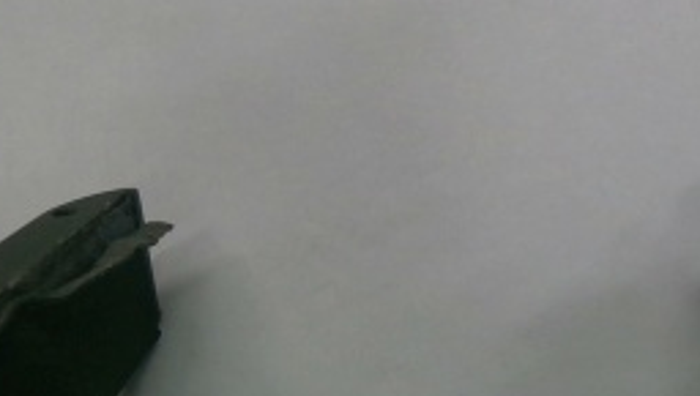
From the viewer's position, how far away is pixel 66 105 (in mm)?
118

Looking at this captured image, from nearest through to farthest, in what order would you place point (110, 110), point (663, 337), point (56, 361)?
point (56, 361)
point (663, 337)
point (110, 110)

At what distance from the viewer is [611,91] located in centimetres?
11.0

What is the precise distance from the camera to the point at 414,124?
0.362 feet

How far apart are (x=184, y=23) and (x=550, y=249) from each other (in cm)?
8.4

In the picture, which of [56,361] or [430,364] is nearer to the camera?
[56,361]

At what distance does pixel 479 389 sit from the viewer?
92mm

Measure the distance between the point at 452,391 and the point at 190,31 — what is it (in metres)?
0.085

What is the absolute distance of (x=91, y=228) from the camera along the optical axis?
0.078 m

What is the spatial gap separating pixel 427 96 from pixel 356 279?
0.124 ft

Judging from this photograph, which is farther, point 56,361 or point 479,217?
point 479,217

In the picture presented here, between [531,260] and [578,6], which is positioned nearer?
[531,260]

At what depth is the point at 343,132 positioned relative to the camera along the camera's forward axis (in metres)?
0.111

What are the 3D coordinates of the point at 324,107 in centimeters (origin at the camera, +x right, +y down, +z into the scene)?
(-0.5, -1.7, 11.3)

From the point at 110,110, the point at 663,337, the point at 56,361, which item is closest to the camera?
the point at 56,361

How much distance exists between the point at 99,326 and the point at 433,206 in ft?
0.182

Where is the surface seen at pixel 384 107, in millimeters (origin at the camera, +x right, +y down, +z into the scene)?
(7, -17, 112)

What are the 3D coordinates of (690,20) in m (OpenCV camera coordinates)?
(0.070, -0.036, 0.116)

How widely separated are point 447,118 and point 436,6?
2.6 cm

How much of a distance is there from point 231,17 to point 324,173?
0.040 metres

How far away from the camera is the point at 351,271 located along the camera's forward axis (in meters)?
0.100

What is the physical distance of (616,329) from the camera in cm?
9.3

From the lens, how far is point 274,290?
0.330ft
